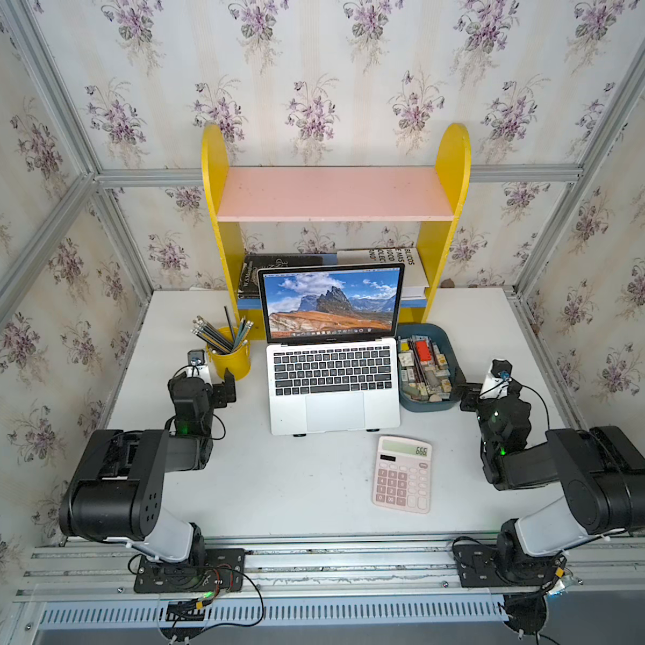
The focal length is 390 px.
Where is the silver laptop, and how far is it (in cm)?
(333, 331), 90.6 cm
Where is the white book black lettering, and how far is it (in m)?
(415, 284), 0.995 m
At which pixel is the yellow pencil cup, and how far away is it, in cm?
(238, 361), 96.2 cm
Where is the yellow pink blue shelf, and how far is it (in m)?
(239, 192), 0.856 m
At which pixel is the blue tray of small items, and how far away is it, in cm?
(421, 348), 105.2 cm
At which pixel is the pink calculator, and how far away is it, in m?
(406, 459), 0.865 m
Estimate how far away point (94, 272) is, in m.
1.004
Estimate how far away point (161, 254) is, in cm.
117.3
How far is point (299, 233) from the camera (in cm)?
112.9
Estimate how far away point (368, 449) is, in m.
0.907
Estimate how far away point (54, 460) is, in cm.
83.7
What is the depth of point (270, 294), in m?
0.820
